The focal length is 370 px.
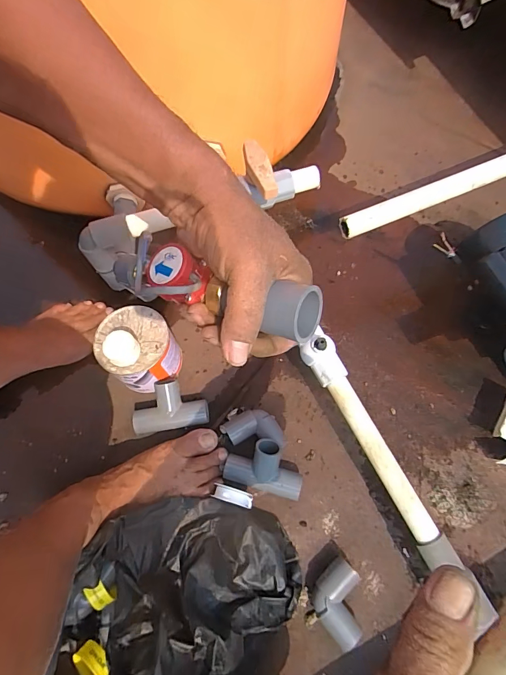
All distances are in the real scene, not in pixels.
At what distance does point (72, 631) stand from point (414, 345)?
0.585 m

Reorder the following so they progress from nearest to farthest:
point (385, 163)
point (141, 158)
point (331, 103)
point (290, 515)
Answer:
point (141, 158) < point (290, 515) < point (385, 163) < point (331, 103)

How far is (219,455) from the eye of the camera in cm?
49.4

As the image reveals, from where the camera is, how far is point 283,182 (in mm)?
454

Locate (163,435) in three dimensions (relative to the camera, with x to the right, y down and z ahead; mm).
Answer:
(-127, 139, 528)

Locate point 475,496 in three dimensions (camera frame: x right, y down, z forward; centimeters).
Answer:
(29.5, 21.1, 49.3)

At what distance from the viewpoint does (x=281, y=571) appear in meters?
0.437

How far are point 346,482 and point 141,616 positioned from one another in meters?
0.285

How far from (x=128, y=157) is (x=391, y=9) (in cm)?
89.7

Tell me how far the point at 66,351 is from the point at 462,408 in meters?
0.580

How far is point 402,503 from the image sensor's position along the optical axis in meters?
0.412

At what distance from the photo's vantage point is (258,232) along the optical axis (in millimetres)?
239

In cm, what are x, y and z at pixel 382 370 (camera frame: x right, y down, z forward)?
(19.6, 5.0, 56.0)

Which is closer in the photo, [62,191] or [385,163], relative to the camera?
[62,191]

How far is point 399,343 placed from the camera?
580mm

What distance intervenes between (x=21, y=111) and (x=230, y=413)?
40.8 centimetres

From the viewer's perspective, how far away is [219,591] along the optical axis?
1.359 ft

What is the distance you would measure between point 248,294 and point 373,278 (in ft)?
1.459

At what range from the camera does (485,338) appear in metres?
0.569

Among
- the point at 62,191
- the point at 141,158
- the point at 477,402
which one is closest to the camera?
the point at 141,158

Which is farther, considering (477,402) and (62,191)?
(62,191)

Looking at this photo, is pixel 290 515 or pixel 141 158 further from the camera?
pixel 290 515

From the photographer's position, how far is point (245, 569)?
43.5cm
